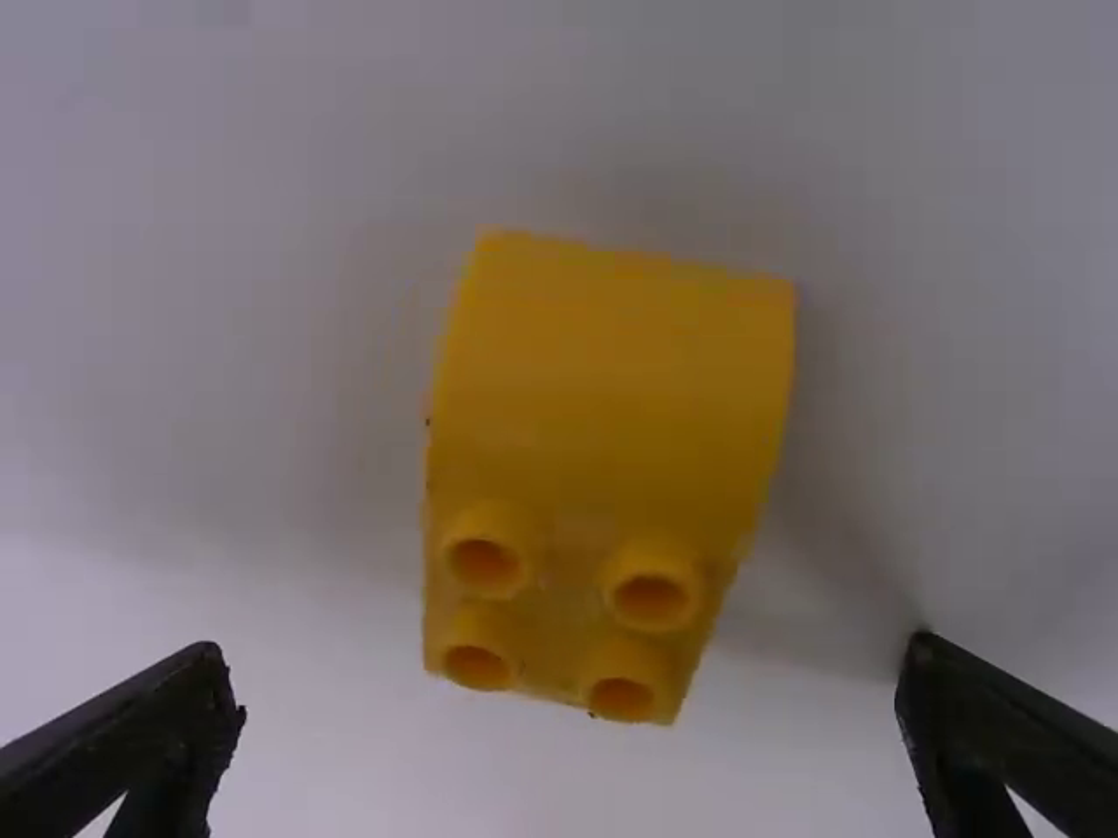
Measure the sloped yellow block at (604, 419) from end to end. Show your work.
True size ≈ 5.0 cm
Opposite edges: (548, 698), (638, 254)
Size in pixels = √((638 − 548)² + (698 − 254)²) = 453 px
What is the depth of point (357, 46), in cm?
6.2
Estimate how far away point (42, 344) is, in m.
0.088
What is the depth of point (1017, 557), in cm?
8.3
